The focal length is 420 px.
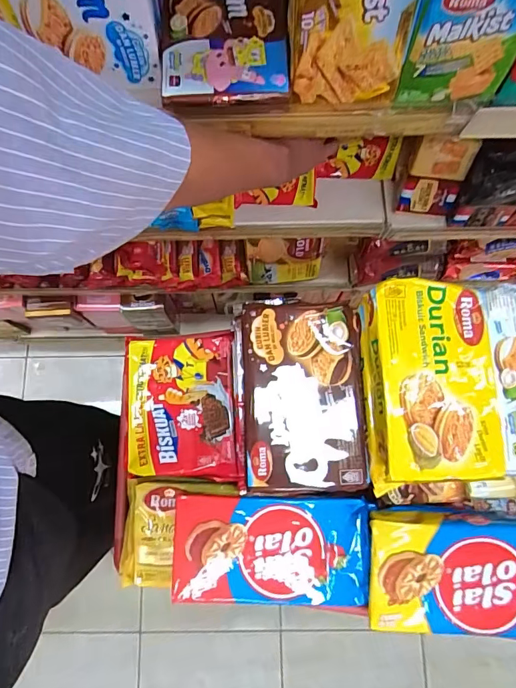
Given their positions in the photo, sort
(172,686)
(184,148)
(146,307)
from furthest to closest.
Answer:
(172,686) > (146,307) > (184,148)

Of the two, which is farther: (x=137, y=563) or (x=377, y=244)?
(x=377, y=244)

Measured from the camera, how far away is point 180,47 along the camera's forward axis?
409 mm

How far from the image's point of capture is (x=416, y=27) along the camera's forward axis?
358 millimetres

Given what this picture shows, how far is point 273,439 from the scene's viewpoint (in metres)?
0.431

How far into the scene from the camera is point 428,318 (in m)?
0.434

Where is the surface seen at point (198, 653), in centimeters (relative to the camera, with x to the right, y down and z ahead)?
(-17.6, 90.6, 124.1)

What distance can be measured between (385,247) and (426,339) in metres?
0.464

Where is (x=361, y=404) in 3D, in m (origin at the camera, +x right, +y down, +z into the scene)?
(0.108, 0.062, 0.444)

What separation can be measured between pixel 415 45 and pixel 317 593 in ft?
1.805

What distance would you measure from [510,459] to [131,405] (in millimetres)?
420

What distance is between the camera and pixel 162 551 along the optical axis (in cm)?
51.4

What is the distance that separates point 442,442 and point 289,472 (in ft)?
0.488

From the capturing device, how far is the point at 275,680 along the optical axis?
1.226 meters

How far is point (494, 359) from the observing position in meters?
0.442

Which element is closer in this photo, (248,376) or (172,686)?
(248,376)

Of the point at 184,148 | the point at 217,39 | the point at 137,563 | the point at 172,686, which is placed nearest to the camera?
the point at 184,148

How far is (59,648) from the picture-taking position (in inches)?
47.82

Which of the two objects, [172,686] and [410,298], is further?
[172,686]

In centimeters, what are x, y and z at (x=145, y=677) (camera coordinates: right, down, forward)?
(-32.7, 96.4, 122.2)

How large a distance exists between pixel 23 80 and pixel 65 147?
0.105 ft

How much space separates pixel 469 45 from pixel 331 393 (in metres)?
0.336

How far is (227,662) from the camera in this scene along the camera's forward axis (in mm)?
1237
